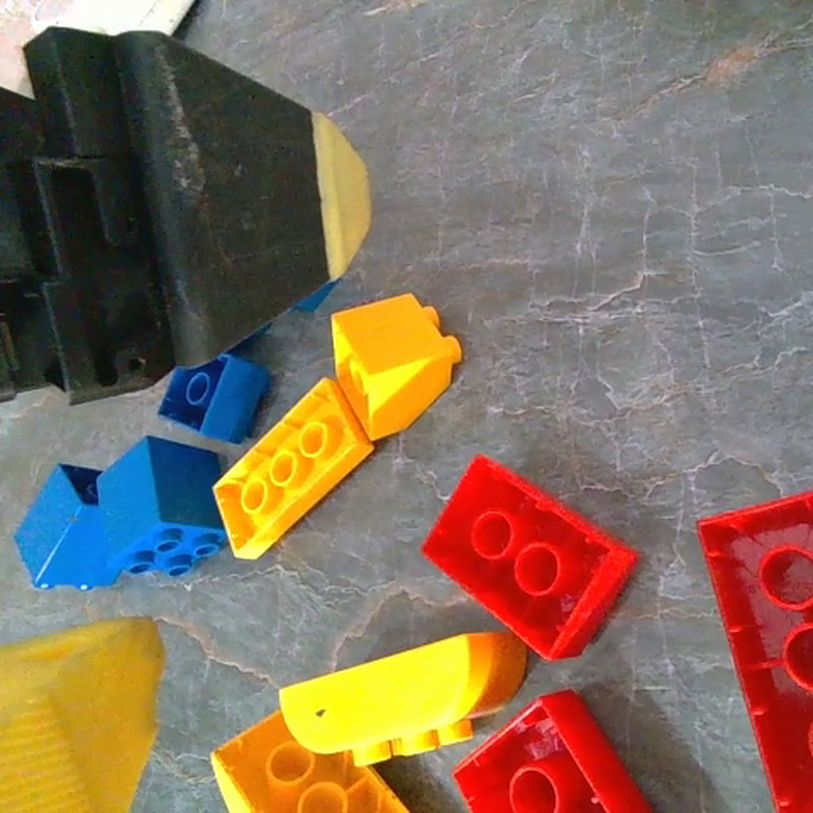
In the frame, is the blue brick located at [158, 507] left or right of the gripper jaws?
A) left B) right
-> A)
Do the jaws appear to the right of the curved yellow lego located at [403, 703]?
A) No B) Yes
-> B)
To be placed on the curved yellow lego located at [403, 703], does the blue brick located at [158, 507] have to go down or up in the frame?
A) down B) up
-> A)
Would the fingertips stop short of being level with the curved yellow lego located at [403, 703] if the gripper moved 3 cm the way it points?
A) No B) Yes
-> B)
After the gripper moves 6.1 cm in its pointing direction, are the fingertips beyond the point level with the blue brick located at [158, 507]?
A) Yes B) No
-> B)
